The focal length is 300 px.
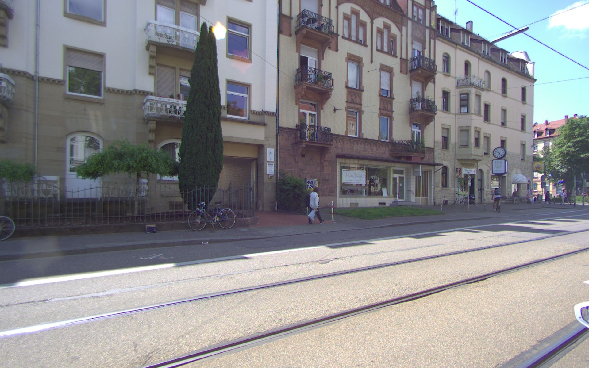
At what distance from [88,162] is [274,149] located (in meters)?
10.7

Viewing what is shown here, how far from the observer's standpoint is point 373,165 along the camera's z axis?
24.7 meters

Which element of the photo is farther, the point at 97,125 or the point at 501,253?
the point at 97,125

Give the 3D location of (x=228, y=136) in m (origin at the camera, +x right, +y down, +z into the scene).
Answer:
(-3.89, -2.74, 17.13)

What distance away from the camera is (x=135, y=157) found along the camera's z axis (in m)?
10.1

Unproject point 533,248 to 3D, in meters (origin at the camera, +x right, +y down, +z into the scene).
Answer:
(6.18, 1.55, 7.87)

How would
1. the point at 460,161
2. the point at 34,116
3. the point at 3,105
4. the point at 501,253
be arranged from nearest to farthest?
the point at 501,253
the point at 3,105
the point at 34,116
the point at 460,161

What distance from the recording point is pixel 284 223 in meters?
12.4

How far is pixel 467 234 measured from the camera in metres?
10.1

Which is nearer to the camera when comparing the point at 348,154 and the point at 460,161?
the point at 348,154

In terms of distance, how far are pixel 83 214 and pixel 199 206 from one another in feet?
14.2

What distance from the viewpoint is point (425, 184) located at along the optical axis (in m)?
27.8

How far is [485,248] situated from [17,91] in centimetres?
1755

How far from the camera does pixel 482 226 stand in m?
12.5

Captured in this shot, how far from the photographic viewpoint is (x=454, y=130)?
29.5 meters

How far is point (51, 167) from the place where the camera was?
13197 mm

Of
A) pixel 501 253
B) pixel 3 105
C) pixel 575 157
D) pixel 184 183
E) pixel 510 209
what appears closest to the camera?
pixel 501 253

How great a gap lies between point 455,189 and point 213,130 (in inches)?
1031

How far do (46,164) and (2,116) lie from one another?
220 centimetres

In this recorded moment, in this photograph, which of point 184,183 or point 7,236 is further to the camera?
point 184,183

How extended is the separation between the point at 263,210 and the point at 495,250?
1158 centimetres

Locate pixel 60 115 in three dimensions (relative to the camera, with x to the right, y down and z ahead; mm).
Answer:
(-10431, -2986, 13319)

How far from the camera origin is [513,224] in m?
13.7
